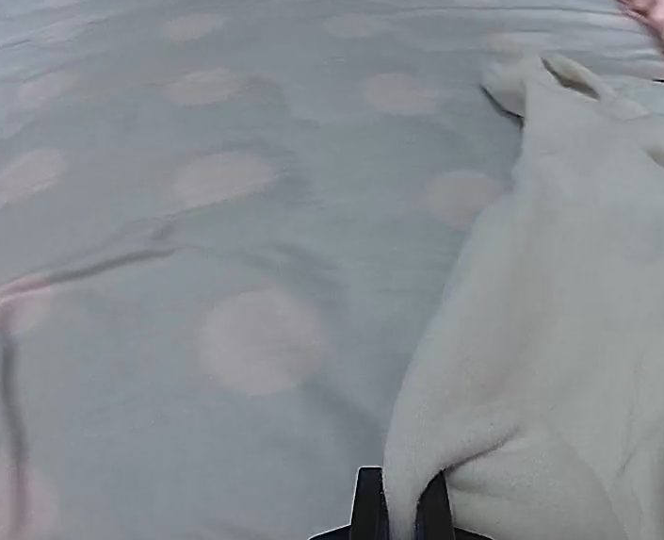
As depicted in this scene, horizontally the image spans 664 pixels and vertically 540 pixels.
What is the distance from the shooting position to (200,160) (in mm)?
402

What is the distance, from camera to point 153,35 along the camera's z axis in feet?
1.86

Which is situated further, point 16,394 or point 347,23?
point 347,23

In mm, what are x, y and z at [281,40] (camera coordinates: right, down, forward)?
(-53, -226, 540)

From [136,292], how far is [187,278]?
0.03 m

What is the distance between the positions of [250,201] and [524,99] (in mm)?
231

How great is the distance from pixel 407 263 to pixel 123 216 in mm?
186

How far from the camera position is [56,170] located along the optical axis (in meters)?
0.40

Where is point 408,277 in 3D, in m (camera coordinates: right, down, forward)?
(0.043, 0.004, 0.326)

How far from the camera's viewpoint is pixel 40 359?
291 millimetres

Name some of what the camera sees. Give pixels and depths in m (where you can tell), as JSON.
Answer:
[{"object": "bed", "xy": [96, 224], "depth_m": 0.361}, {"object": "cream fleece garment", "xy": [623, 319]}]

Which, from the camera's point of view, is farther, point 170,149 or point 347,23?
point 347,23

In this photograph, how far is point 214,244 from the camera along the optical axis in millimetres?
345

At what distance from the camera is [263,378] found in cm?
28.2

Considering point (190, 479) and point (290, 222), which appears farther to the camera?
point (290, 222)

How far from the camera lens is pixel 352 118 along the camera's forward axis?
436 millimetres

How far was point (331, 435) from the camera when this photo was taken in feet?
0.86

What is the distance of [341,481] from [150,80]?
39.9 centimetres
